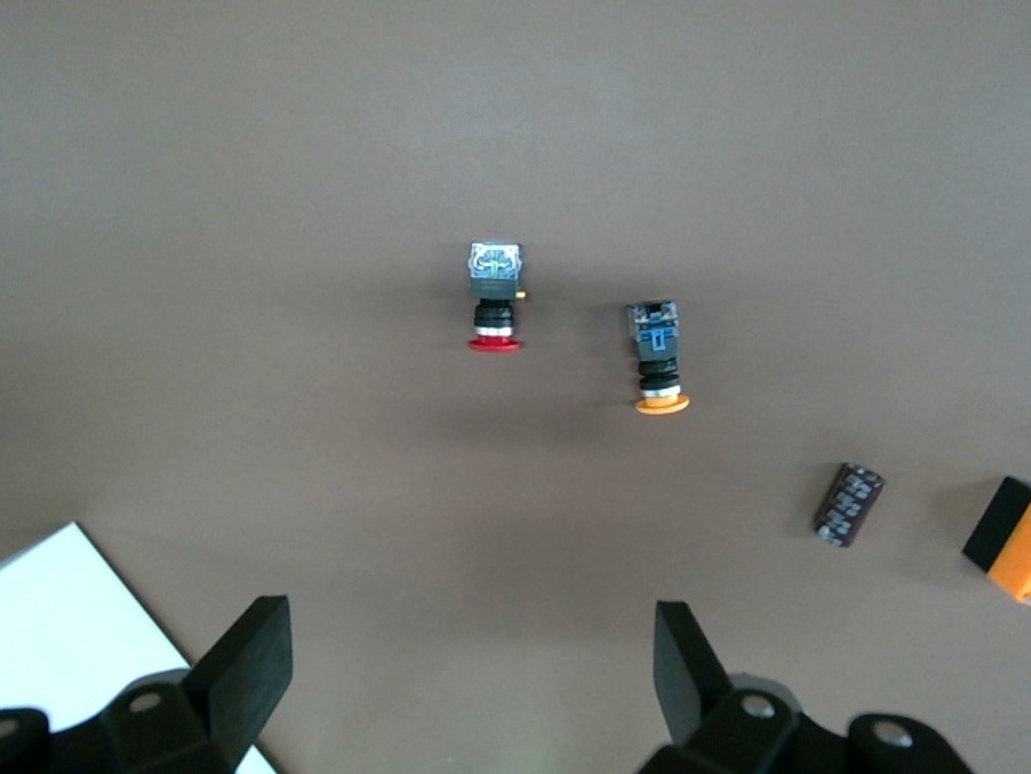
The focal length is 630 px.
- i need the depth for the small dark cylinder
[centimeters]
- 48.6 centimetres
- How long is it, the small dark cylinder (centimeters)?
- 6.6 centimetres
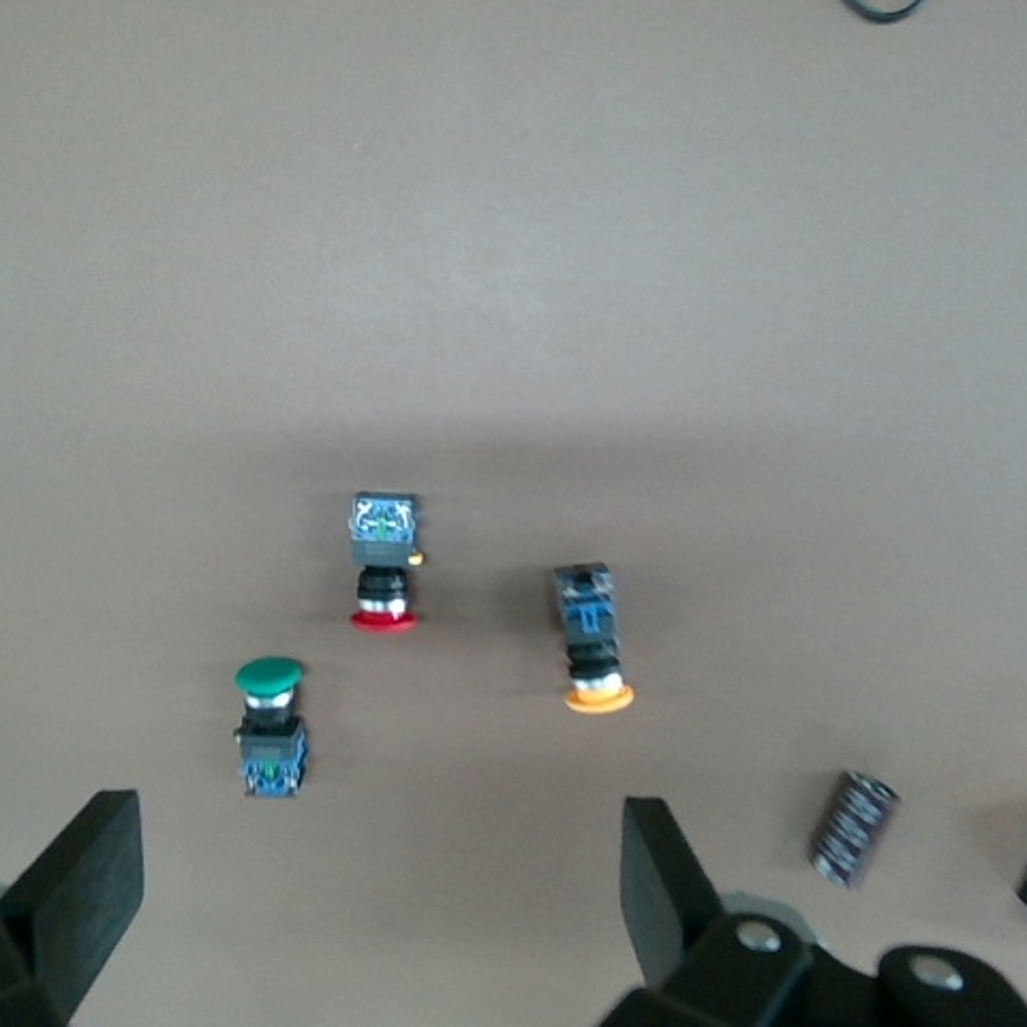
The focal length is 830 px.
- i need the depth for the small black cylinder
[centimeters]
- 48.7 centimetres
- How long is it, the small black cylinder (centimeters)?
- 6.6 centimetres
